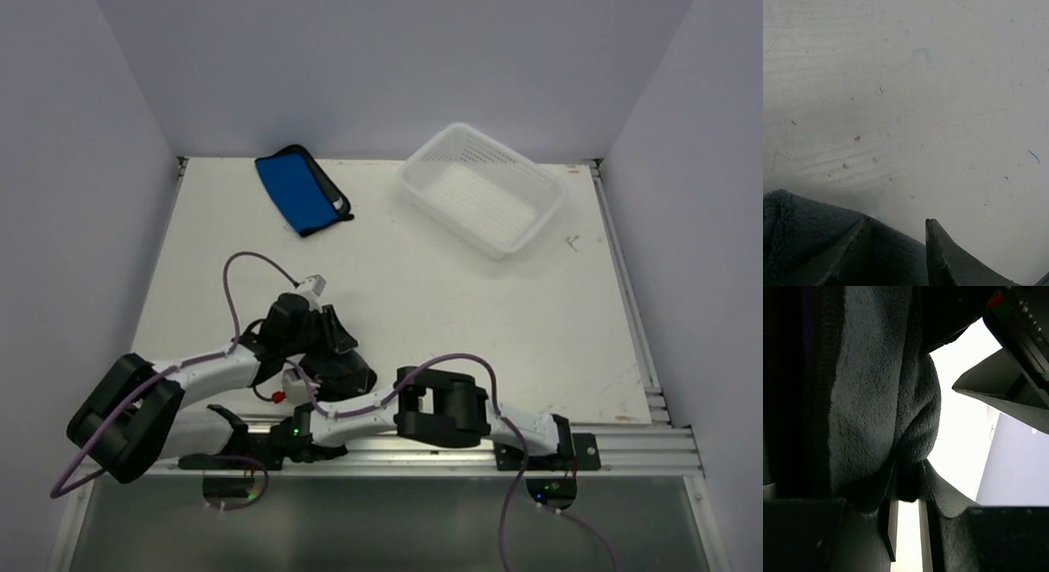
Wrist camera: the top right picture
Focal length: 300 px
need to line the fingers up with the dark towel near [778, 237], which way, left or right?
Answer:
left
